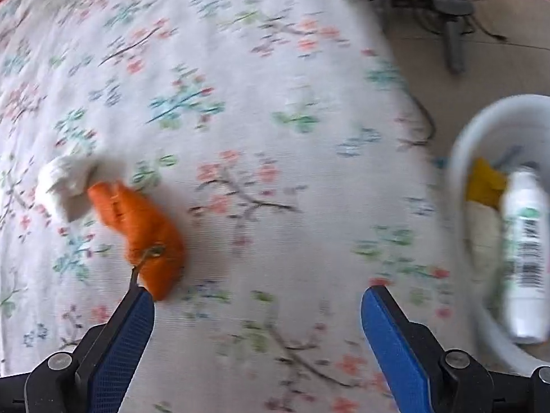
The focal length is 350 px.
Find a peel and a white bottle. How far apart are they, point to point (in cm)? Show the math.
Peel: pixel (139, 234), depth ≈ 15.8 cm
White bottle: pixel (524, 250), depth ≈ 15.9 cm
Offset in the image plane ≈ 21.4 cm
Depth offset = 15.9 − 15.8 = 0.1 cm
Distance = √(offset in the image plane² + depth offset²) = √(21.4² + 0.1²) = 21.4 cm
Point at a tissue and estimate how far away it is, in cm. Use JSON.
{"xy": [66, 184], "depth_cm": 17.8}
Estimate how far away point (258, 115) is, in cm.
18.9
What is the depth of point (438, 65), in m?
0.549
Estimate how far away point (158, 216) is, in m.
0.167
